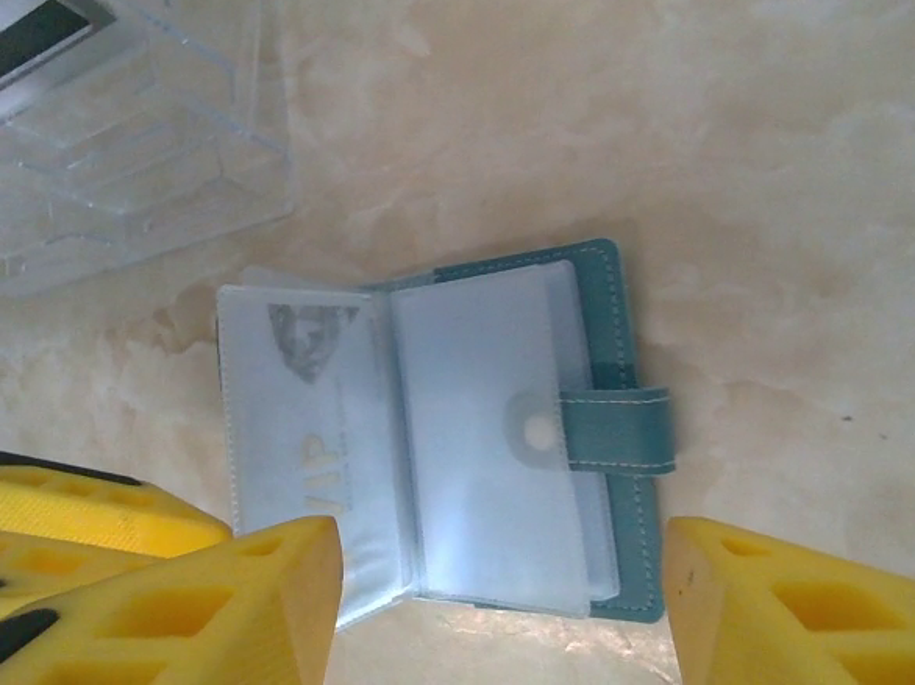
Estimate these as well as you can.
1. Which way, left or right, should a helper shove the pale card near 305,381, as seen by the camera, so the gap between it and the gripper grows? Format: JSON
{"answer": "left"}
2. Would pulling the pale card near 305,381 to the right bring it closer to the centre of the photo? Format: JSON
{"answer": "yes"}
